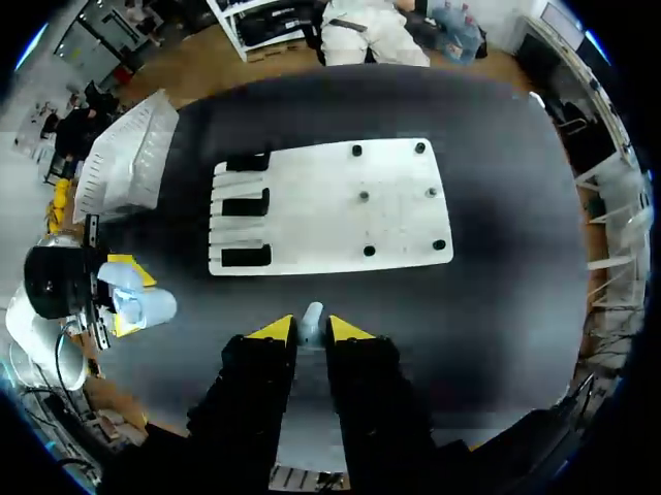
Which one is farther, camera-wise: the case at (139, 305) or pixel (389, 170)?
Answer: pixel (389, 170)
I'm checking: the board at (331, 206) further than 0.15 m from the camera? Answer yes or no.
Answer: yes
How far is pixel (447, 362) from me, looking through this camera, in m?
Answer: 0.202 m
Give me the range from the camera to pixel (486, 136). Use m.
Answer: 0.228 m
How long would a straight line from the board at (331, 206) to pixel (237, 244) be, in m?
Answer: 0.123 m
